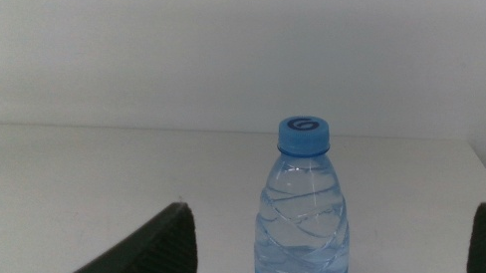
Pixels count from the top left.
<question>How far must you still advance to be level with the bottle (inches)? Round it.</question>
<answer>Around 5 inches.</answer>
<question>is the bottle on the gripper's right side
(Y/N)</question>
<answer>N.</answer>
